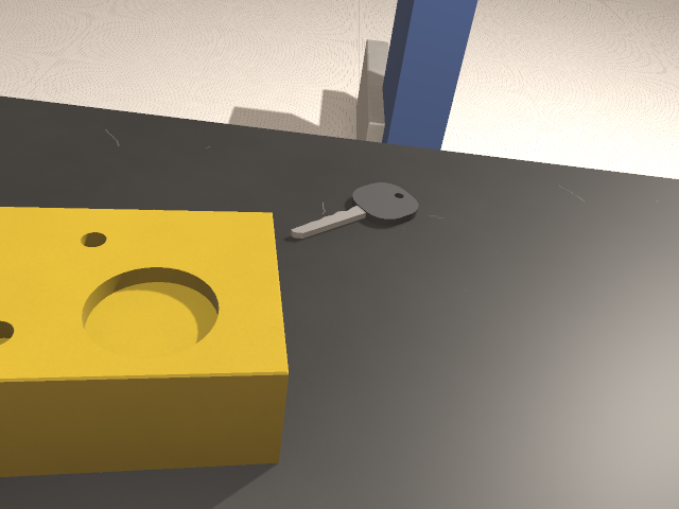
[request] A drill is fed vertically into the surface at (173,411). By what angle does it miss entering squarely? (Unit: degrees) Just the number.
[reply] 90
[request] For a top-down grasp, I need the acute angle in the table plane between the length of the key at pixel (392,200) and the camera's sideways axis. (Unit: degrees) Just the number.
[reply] 36
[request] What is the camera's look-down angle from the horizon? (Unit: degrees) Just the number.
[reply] 38
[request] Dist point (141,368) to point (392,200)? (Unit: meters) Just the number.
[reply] 0.150
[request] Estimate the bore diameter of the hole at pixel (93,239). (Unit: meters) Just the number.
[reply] 0.007
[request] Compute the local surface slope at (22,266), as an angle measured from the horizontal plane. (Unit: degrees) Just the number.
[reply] 0
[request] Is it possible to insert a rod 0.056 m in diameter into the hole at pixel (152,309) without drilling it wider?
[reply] no
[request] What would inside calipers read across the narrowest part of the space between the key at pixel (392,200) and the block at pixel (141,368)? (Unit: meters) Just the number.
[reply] 0.035
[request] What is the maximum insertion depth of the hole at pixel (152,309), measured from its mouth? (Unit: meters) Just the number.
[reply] 0.005
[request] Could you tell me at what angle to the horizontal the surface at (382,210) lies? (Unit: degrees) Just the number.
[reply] 0
